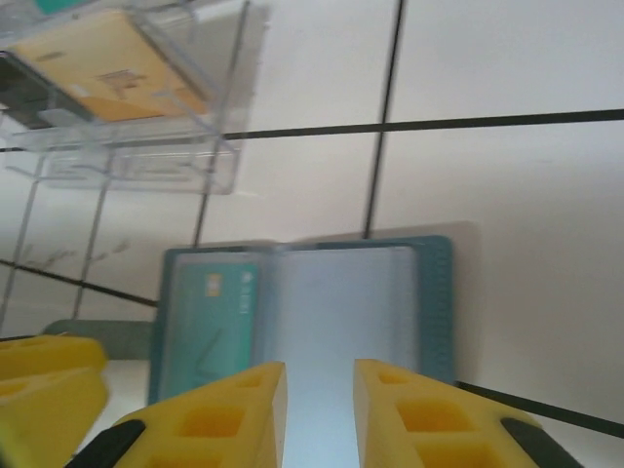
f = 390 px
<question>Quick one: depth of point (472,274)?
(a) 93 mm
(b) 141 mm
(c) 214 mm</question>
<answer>(b) 141 mm</answer>
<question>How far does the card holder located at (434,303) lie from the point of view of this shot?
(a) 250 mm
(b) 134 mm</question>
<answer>(b) 134 mm</answer>
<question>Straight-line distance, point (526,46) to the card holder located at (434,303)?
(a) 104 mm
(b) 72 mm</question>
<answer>(a) 104 mm</answer>
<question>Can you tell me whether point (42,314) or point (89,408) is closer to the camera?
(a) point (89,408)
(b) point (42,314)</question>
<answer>(a) point (89,408)</answer>
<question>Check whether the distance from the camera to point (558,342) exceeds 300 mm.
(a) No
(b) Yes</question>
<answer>(a) No</answer>
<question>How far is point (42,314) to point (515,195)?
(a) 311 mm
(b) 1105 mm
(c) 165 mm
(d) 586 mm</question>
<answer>(a) 311 mm</answer>
